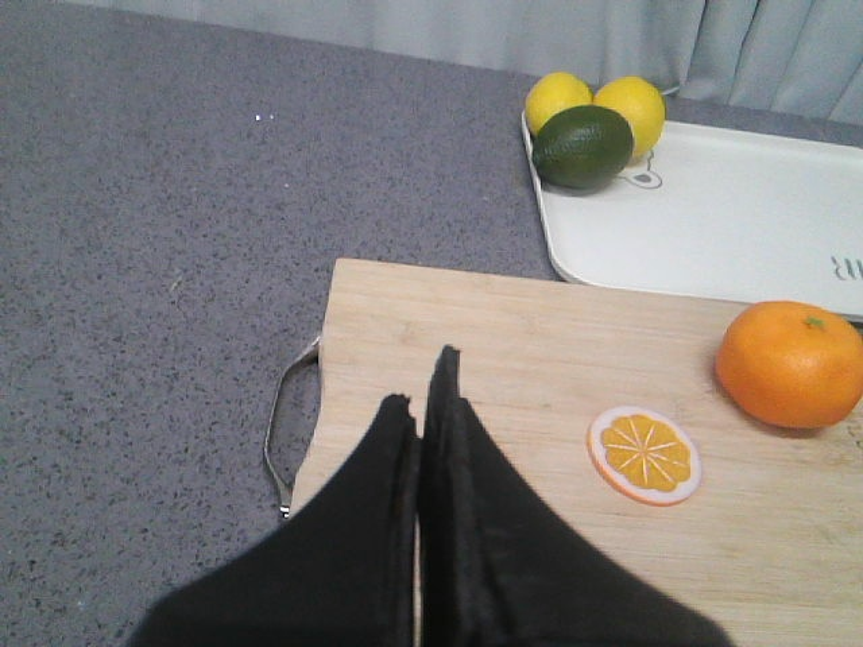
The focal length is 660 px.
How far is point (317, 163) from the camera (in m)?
0.518
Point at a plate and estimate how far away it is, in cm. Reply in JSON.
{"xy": [726, 214], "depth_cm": 55.1}
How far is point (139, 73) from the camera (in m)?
0.580
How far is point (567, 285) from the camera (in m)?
0.430
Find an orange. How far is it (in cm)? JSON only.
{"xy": [789, 356], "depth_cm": 34.3}
